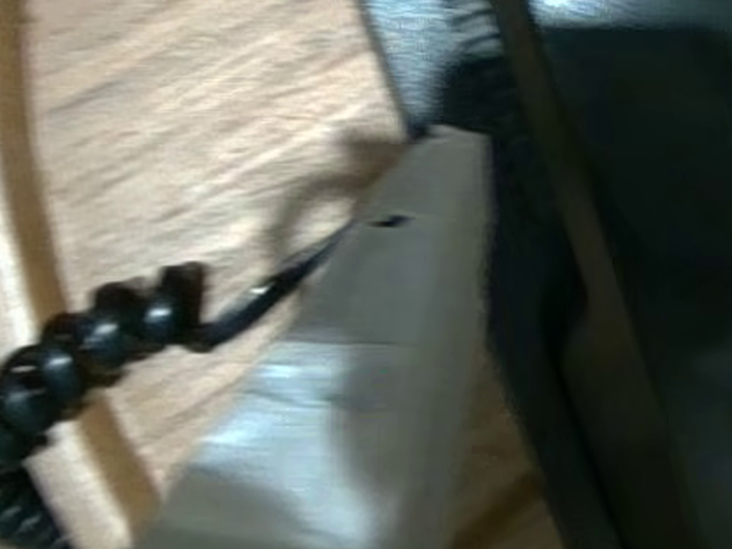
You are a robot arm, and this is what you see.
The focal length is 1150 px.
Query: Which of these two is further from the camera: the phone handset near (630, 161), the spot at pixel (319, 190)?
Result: spot at pixel (319, 190)
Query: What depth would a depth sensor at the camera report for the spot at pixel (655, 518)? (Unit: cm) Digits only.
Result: 21
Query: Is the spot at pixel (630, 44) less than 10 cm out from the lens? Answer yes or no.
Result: no
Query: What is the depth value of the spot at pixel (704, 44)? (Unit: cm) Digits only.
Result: 18
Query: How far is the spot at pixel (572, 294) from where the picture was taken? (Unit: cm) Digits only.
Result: 21
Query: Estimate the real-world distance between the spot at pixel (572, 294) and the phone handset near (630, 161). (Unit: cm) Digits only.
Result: 3
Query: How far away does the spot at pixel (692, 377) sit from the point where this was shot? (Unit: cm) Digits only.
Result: 19
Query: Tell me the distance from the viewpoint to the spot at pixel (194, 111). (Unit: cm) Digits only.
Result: 26
